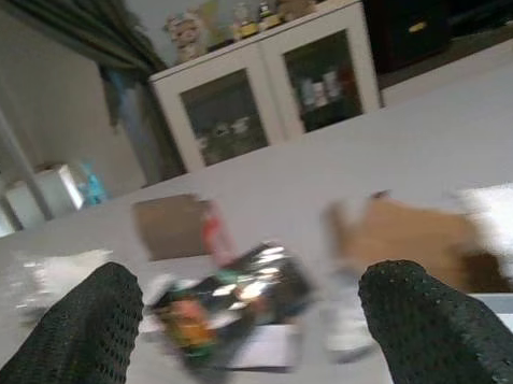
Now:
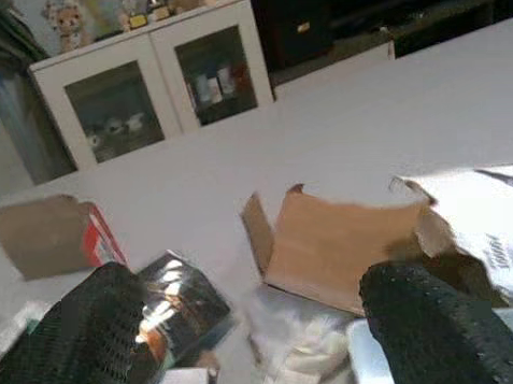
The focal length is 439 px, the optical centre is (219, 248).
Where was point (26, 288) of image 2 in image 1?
[155, 266]
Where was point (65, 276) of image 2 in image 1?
[184, 259]
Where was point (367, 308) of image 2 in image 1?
on the gripper
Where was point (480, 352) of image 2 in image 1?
on the gripper
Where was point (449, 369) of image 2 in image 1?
on the gripper
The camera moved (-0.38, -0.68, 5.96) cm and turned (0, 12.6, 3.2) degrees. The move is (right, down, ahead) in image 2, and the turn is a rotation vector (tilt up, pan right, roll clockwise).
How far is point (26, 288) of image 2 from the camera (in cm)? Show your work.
Match in image 1: (155, 266)
Lens distortion: small
Without the rotation = (155, 266) rotated by (0, -12.6, -3.2) degrees = (53, 274)
Disparity in x = 53 - 26 = 27 px
Pixels from centre = 53 - 219 = -166 px
Depth = (focal length * move right - pixels from centre * move ahead) / disparity = (439 * (-0.38) - (-166) * 5.96) / 27 = (-166.82 - (-989.36)) / 27 = 822.54 / 27 = 30.5 cm
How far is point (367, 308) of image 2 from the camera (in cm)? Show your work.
Match in image 1: it moves with the camera, so can't triangulate
Depth ~ 10.6 cm
